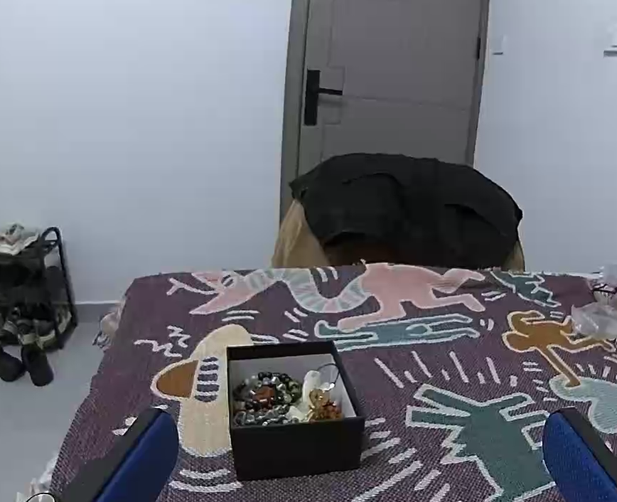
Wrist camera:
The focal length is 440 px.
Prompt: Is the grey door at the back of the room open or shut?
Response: The grey door is shut.

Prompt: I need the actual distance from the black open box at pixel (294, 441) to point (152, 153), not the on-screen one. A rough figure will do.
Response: 168 centimeters.

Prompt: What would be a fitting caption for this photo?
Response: A black box of beaded jewelry sits on a colorful cloth patterned with cartoon-like figures.

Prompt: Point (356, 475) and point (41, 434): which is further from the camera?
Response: Point (41, 434).

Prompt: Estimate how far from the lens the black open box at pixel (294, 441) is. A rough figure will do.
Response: 31 centimeters.

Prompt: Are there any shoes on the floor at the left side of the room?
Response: Yes, there are dark shoes.

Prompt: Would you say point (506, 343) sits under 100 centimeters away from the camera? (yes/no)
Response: Yes.

